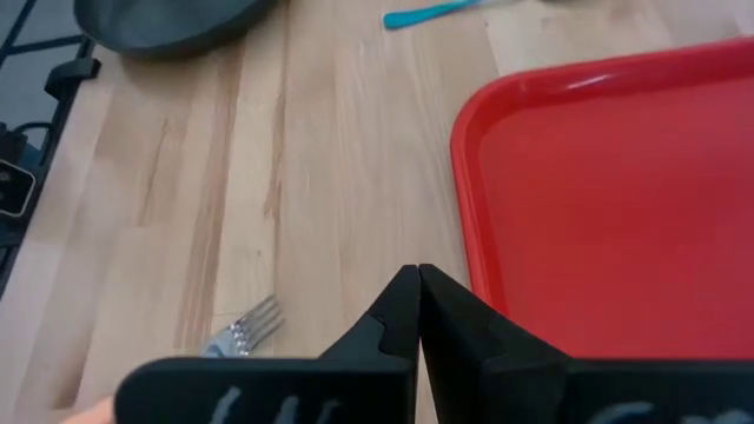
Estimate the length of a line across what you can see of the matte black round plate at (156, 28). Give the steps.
True size: about 17.6 cm
Opposite edges: (81, 28), (247, 28)
Apparent size = 247 - 81 = 166 px
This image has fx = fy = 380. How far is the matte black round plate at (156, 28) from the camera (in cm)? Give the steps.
Distance from the camera = focal length * true size / apparent size = 380 * 17.6 / 166 = 40.3 cm
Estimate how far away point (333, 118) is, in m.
0.325
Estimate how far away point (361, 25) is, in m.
0.369
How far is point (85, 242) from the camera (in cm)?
31.1
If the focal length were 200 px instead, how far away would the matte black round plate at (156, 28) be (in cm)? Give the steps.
Distance from the camera = focal length * true size / apparent size = 200 * 17.6 / 166 = 21.2 cm
